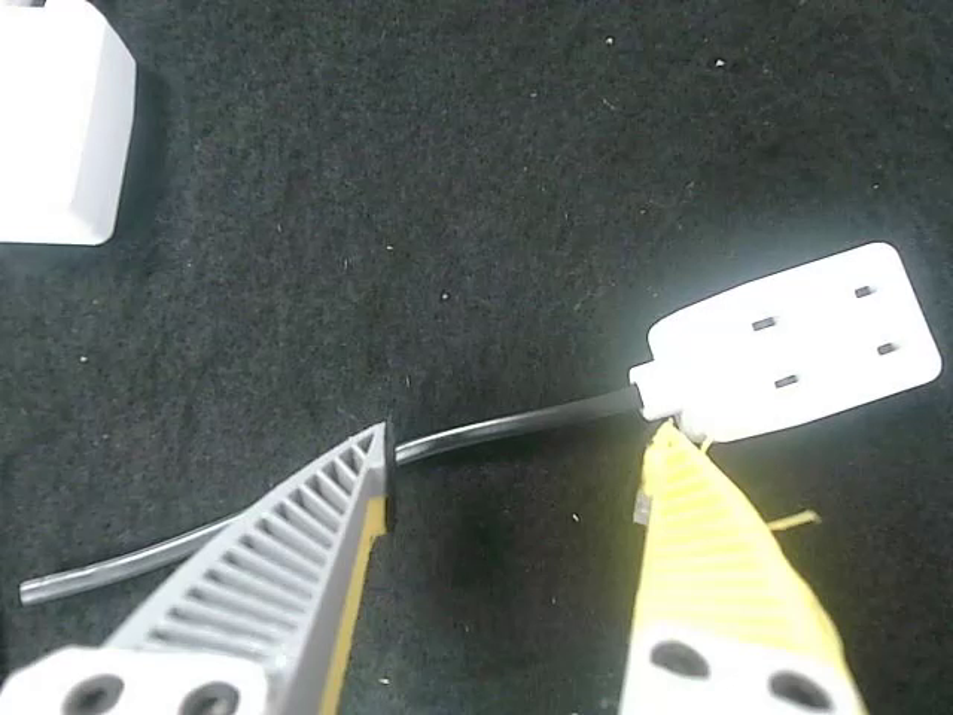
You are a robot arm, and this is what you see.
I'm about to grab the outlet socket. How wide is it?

roughly 0.030 m

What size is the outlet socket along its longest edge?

roughly 0.058 m

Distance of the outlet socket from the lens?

roughly 0.135 m

